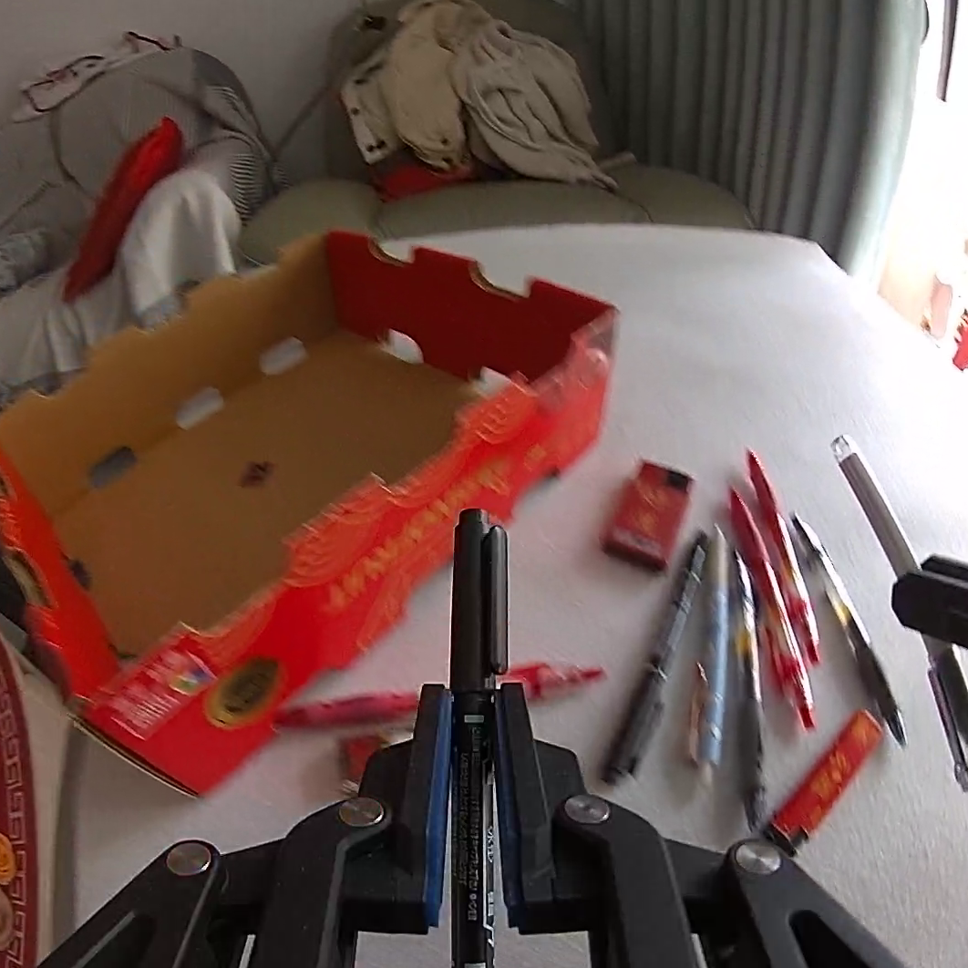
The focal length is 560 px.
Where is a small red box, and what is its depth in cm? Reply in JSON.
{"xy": [642, 534], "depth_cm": 26.2}
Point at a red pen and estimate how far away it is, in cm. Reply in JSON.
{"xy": [798, 603], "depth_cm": 23.6}
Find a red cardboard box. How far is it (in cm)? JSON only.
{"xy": [226, 509], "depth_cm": 29.5}
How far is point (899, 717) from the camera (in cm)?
19.4
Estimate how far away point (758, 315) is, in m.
0.425
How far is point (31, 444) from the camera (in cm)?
26.3
